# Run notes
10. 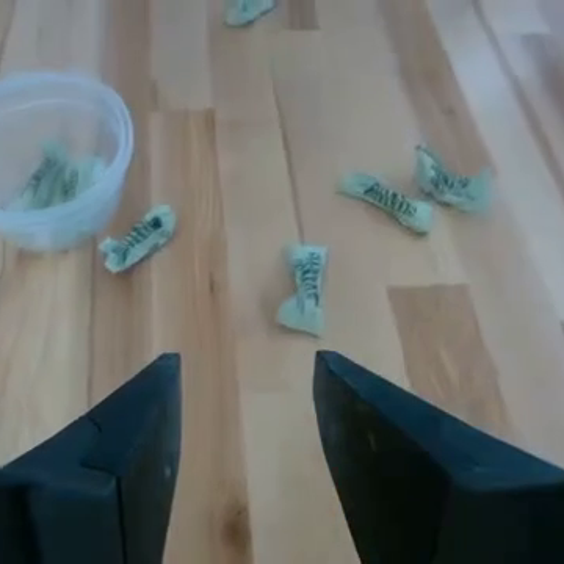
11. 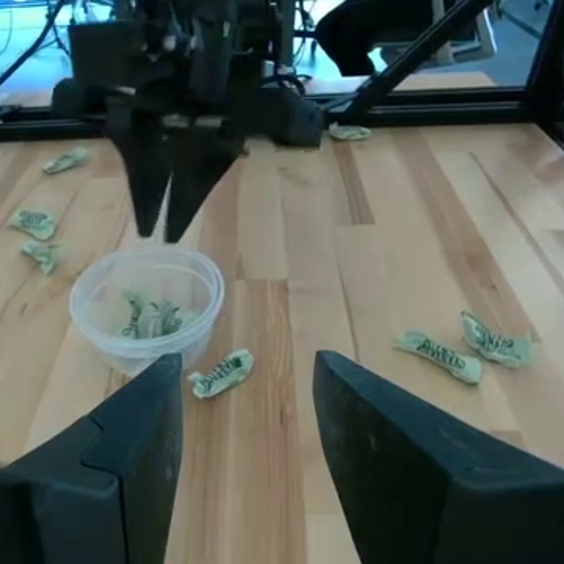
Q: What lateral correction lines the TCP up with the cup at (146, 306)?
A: 2.3 in left, roughly.
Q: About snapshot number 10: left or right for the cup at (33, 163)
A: I'd say left.
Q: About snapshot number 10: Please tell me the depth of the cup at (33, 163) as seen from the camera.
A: About 12.9 in from the camera.
